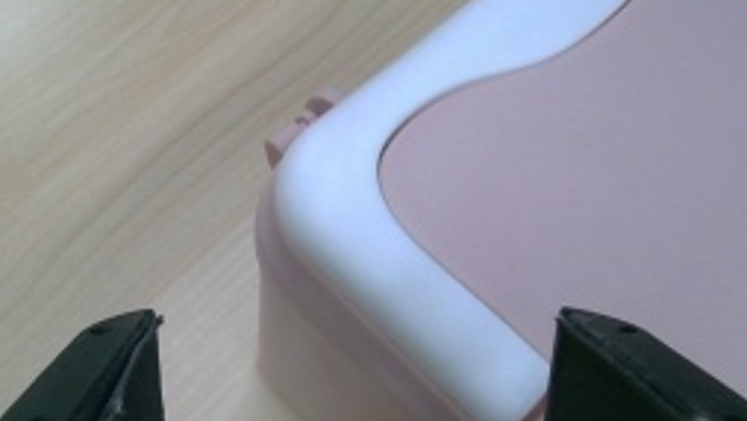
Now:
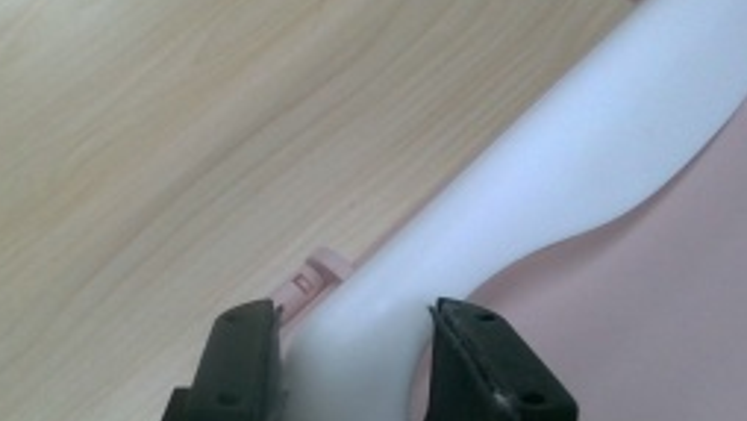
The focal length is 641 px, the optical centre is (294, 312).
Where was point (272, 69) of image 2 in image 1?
[240, 39]
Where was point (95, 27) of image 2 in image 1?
[66, 4]
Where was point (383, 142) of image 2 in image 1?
hidden
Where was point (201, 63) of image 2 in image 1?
[172, 35]
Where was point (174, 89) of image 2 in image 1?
[148, 59]
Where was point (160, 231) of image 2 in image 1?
[143, 188]
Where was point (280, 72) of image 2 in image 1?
[249, 41]
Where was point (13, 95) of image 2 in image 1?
out of view
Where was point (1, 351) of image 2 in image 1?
out of view
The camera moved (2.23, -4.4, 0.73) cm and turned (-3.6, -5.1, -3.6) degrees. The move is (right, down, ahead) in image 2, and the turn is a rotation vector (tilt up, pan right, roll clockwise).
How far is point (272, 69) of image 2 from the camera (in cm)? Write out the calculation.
Match in image 1: (240, 39)
Lens distortion: small
Corrected for the turn = (240, 39) rotated by (3.6, 5.1, 3.6) degrees = (315, -10)
Shift in y = -10 - 69 = -79 px
Pixels from centre = -10 - 312 = -322 px
Depth = (focal length · move down - pixels from centre · move ahead) / shift = (641 · (-4.4) - (-322) · 0.73) / (-79) = (-2820.4 - (-235.06)) / (-79) = -2585.34 / (-79) = 32.7 cm
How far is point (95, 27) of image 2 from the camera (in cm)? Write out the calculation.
Match in image 1: (66, 4)
Lens distortion: small
Corrected for the turn = (66, 4) rotated by (3.6, 5.1, 3.6) degrees = (143, -50)
Shift in y = -50 - 27 = -77 px
Pixels from centre = -50 - 312 = -362 px
Depth = (focal length · move down - pixels from centre · move ahead) / shift = (641 · (-4.4) - (-362) · 0.73) / (-77) = (-2820.4 - (-264.26)) / (-77) = -2556.14 / (-77) = 33.2 cm
